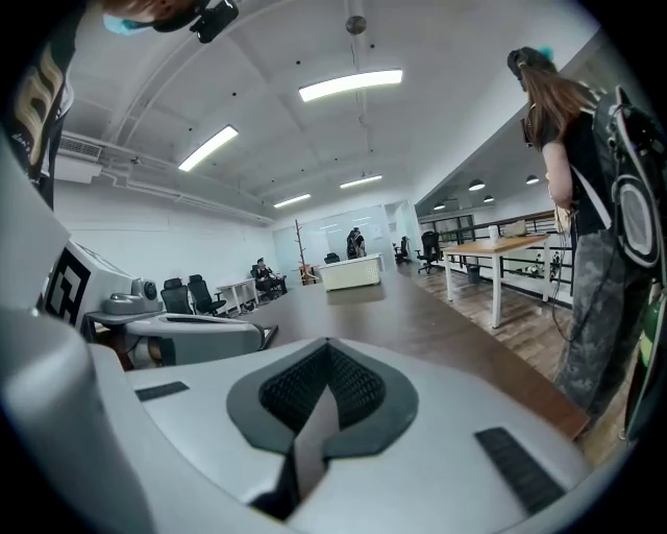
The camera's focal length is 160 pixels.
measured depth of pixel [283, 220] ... 554 centimeters
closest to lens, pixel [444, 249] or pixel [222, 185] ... pixel [444, 249]
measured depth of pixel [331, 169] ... 438 centimeters
